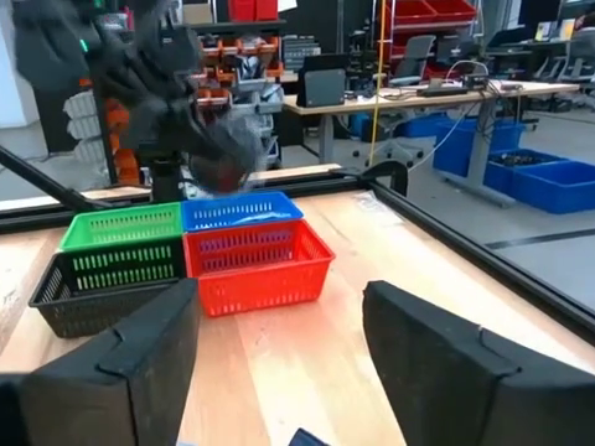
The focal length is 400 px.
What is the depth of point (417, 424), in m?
0.079
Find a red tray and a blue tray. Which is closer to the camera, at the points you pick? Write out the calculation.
Red tray: pixel (260, 274), depth ≈ 39.8 cm
Blue tray: pixel (244, 209), depth ≈ 55.6 cm
Compare the depths: 39.8 < 55.6
Closer to the camera: red tray
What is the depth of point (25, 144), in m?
3.992
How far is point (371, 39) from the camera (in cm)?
372.3
